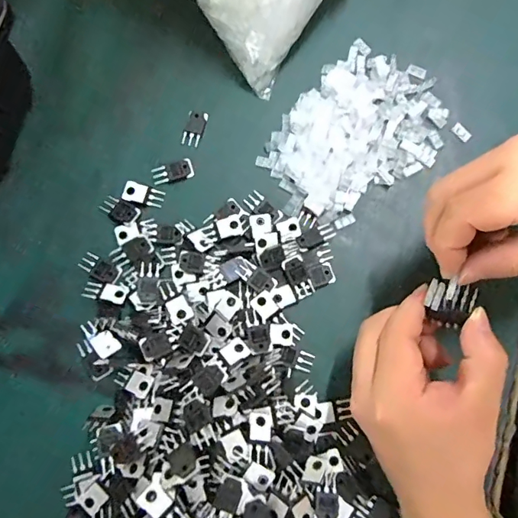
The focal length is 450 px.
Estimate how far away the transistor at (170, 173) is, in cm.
35.4
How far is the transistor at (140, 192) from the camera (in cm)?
34.9
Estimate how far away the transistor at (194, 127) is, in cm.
36.2
